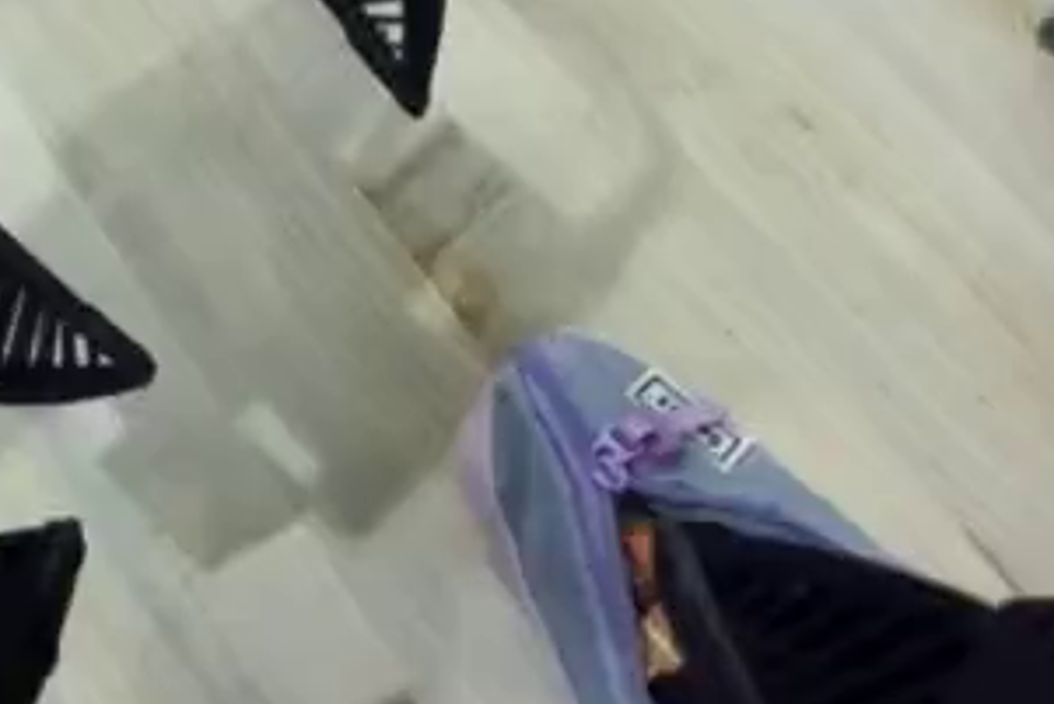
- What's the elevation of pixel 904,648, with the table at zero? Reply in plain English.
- It's 33.0 centimeters up.
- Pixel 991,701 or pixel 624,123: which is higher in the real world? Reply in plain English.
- It's pixel 991,701.
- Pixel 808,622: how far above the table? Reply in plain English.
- It's 32.5 centimeters up.
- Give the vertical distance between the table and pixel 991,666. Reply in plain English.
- It's 33.5 centimeters up.
